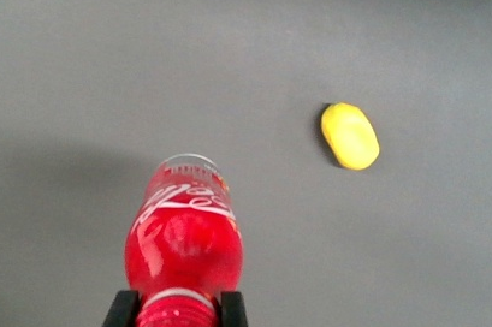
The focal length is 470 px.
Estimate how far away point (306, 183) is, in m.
0.573
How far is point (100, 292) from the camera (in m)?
0.605
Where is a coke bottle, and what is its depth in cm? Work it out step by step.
Location: (182, 244)
Edges: (129, 282), (236, 282)
Apparent span = 236 - 129 = 107 px
True span ≈ 4.2 cm
Distance = focal length × true span / apparent span = 470 × 4.2 / 107 = 18.4 cm
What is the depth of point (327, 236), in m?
0.587
